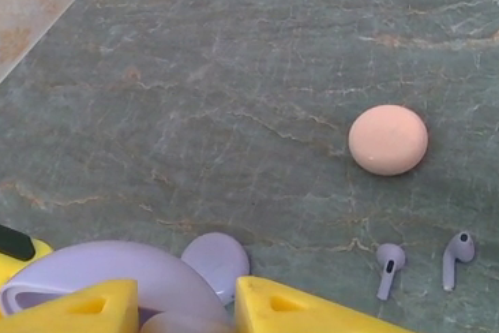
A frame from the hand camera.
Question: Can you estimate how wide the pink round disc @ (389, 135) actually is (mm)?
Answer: 48 mm

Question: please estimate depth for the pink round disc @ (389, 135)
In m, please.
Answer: 0.343 m

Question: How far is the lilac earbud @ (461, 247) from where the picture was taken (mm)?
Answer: 296 mm

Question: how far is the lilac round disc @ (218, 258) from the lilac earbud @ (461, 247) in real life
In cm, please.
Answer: 14.5 cm

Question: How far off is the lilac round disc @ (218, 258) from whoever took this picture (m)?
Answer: 0.351 m

